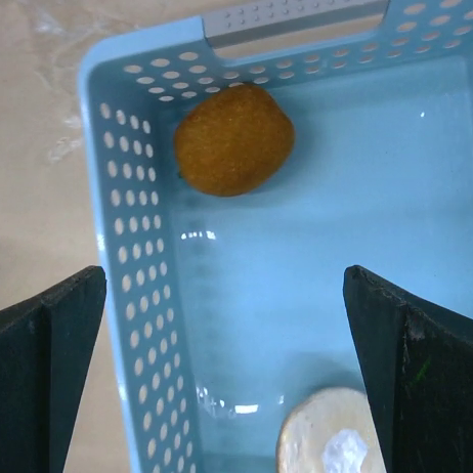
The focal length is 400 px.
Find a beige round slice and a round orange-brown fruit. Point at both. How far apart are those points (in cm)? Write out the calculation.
Beige round slice: at (335, 411), depth ≈ 22.4 cm
Round orange-brown fruit: at (234, 140), depth ≈ 21.1 cm
Offset in the image plane ≈ 15.8 cm
Depth offset = 22.4 - 21.1 = 1.3 cm
Distance = √(offset in the image plane² + depth offset²) = √(15.8² + 1.3²) = 15.9 cm
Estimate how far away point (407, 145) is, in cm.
23.7
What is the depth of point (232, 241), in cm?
26.2
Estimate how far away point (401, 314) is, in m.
0.101
